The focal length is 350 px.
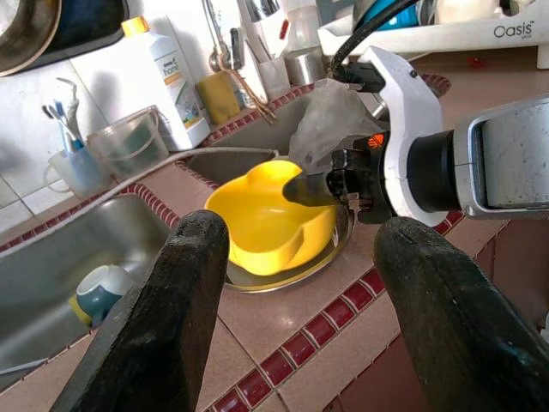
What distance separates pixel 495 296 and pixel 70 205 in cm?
68.0

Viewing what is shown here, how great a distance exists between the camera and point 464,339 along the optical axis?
0.198ft

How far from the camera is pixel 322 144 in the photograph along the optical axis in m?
0.699

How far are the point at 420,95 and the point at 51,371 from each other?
1.163ft

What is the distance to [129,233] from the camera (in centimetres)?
61.9

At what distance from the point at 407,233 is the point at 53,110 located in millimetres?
577

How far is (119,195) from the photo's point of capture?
593 millimetres

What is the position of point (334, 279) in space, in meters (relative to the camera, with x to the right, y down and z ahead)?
(0.046, 0.061, 0.274)

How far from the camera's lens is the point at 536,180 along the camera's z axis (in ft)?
0.501

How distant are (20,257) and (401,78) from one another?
0.612m

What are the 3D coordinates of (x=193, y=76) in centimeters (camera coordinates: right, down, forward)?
(-17.3, -25.9, 71.2)

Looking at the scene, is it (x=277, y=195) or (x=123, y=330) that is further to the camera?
(x=277, y=195)

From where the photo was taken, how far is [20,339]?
0.568 meters

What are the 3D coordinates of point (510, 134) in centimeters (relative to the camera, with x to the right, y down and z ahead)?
(10.9, -3.2, 16.1)

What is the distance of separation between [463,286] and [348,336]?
8.20 inches

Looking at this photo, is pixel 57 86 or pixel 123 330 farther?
pixel 57 86

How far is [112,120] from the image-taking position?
647 millimetres

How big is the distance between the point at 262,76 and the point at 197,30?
15.5 centimetres

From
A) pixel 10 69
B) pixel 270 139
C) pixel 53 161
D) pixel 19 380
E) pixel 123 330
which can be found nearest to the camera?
pixel 123 330

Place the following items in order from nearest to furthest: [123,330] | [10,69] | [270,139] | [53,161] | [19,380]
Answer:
1. [123,330]
2. [19,380]
3. [10,69]
4. [53,161]
5. [270,139]

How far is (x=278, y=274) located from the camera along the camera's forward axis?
0.917 ft

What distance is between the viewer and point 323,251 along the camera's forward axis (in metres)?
0.289

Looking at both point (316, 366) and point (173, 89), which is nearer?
point (316, 366)
